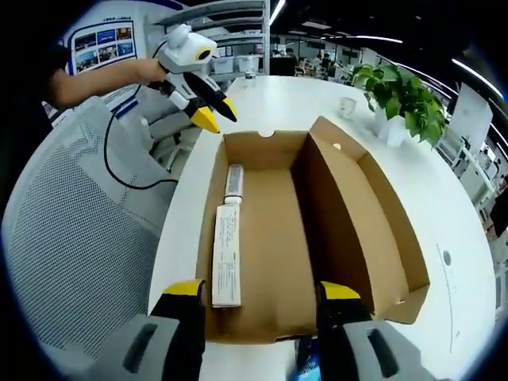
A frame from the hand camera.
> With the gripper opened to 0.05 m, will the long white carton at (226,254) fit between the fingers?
yes
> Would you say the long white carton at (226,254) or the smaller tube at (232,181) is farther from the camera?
The smaller tube sits farther back.
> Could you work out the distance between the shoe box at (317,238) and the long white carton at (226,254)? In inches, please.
5.4 in or so.
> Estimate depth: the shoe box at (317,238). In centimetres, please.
23.4 cm, roughly.
